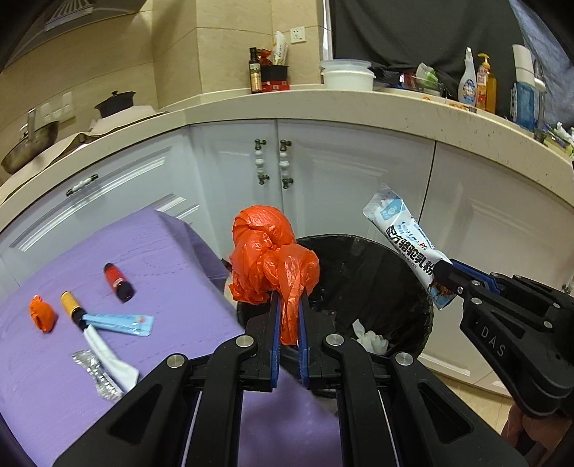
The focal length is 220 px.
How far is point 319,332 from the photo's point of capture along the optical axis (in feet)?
0.267

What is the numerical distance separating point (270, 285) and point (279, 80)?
1054mm

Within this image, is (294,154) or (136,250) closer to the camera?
(136,250)

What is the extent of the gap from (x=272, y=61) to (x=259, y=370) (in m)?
1.111

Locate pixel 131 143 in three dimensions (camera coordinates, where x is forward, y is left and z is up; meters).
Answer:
(0.523, 0.474, 0.279)

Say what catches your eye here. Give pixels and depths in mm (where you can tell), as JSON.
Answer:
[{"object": "small orange wad", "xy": [42, 313]}, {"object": "light blue packet", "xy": [120, 323], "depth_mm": 161}, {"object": "silver foil strip", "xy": [94, 372]}, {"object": "crumpled orange plastic bag", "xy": [271, 267], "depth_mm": 118}, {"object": "purple cloth", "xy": [147, 259], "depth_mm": 256}, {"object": "gold cap", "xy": [72, 305]}]

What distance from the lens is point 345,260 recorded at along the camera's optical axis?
0.397 metres

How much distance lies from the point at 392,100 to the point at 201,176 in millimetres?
712

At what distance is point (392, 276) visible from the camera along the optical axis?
0.345m

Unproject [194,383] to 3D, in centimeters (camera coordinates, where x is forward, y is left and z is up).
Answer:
(5.9, 3.2, -5.1)

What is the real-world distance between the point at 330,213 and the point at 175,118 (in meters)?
0.590

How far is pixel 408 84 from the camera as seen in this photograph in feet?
2.090

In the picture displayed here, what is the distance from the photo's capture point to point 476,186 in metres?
0.271

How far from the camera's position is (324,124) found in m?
0.405

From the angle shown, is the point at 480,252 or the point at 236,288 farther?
the point at 480,252

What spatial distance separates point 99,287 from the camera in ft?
0.696

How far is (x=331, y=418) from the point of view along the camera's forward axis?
11.4 centimetres

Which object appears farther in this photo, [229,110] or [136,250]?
[229,110]
